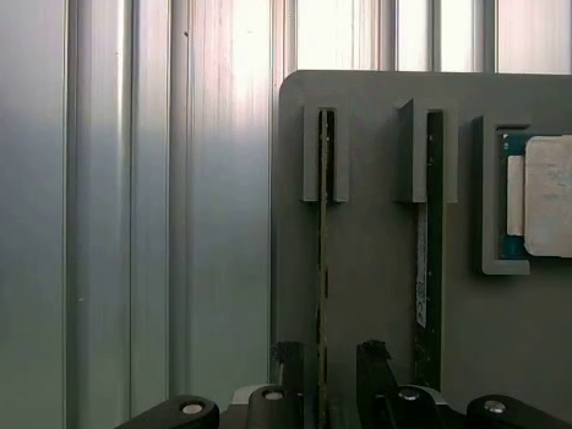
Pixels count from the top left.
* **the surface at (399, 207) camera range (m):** 0.18
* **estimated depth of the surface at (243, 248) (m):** 0.19
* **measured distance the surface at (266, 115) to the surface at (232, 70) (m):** 0.02
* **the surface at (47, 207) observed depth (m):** 0.19
